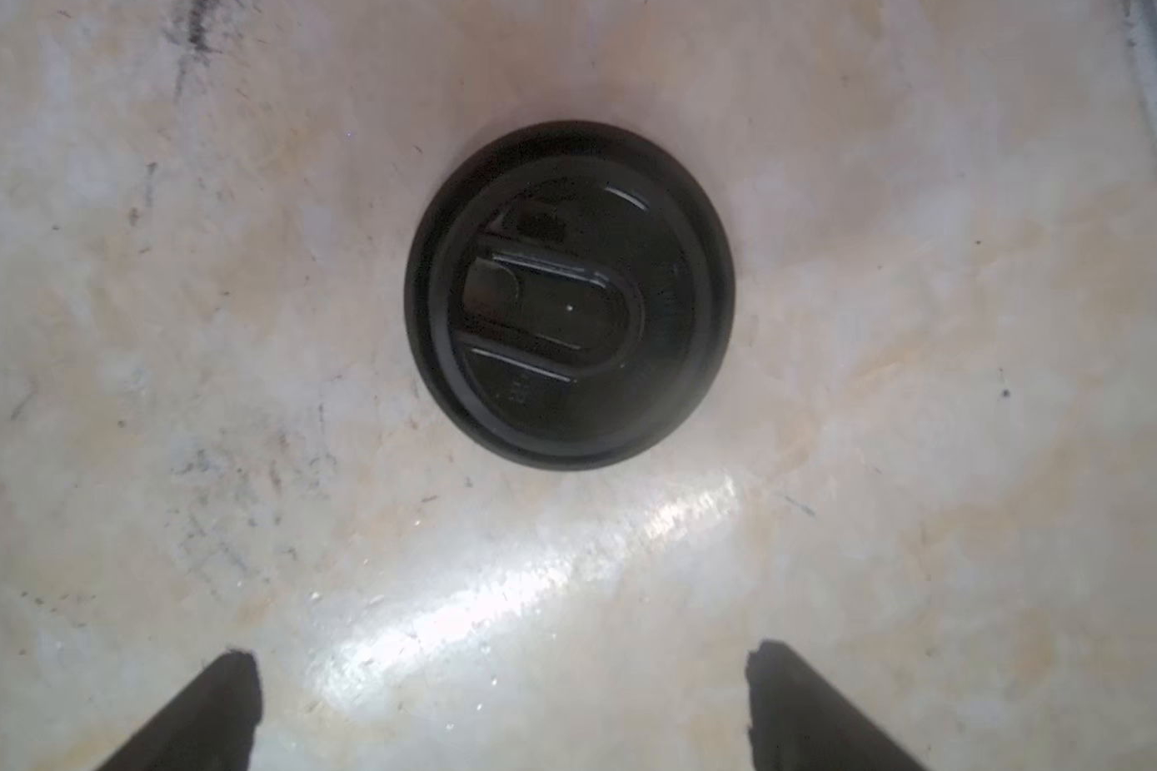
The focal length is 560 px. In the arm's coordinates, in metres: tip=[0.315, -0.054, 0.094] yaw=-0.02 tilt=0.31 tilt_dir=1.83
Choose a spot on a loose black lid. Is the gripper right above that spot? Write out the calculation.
Loose black lid: pixel (571, 293)
Going straight down, the gripper lands at: (522, 503)
Gap right in the picture ≈ 0.013 m
Gap up in the picture ≈ 0.062 m
Picture right, in the arm's axes = (cos(yaw), sin(yaw)) = (cos(-0.02), sin(-0.02)) = (1.000, -0.020)
Picture up, in the arm's axes = (-sin(yaw), cos(yaw)) = (0.020, 1.000)
Move = gap right * picture right + gap up * picture up = 0.013 * (1.000, -0.020) + 0.062 * (0.020, 1.000) = (0.014, 0.062) m
Target = tip + move = (0.315, -0.054) + (0.014, 0.062) = (0.329, 0.008) m
Distance to move = sqrt(0.014^2 + 0.062^2) = 0.064 m
Lined up (within 0.02 m)? 0.064 >= 0.02, so no
